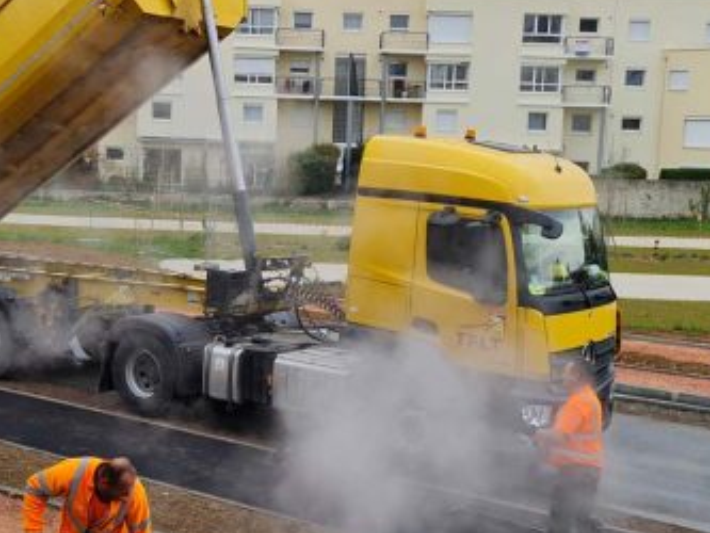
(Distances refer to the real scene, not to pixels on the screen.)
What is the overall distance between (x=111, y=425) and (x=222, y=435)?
1.21 metres

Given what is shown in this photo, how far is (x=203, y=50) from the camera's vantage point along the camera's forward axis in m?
10.9

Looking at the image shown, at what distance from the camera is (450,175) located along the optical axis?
31.2 ft

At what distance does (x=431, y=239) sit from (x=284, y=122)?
47.0 metres

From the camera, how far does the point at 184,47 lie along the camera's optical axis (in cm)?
1072

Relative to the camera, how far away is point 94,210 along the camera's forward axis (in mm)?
33264

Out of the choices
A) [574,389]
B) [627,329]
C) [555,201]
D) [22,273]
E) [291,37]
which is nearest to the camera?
[574,389]

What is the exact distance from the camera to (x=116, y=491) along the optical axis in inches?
214

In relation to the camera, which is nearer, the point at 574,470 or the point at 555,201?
the point at 574,470

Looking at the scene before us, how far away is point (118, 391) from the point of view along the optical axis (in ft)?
39.5

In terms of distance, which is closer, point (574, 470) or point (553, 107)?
point (574, 470)

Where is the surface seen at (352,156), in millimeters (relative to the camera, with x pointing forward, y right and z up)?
(12822, -35, 1313)

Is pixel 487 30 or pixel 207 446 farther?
pixel 487 30

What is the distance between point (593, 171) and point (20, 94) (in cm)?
4876

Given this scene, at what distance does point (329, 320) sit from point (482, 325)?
3160 millimetres

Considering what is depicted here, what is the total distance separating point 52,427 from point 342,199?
4.08 meters

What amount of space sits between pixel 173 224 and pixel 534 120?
94.6ft

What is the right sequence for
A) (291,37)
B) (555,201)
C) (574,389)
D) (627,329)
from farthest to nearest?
(291,37) → (627,329) → (555,201) → (574,389)

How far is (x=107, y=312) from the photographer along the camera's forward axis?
12.2 metres

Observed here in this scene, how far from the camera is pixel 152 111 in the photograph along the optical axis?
13.3 m

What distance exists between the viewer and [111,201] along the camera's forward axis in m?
34.5

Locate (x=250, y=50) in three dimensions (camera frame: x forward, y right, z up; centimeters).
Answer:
(5413, -533, 1098)

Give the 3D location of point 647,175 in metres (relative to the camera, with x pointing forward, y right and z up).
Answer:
(57.68, 15.34, 4.77)
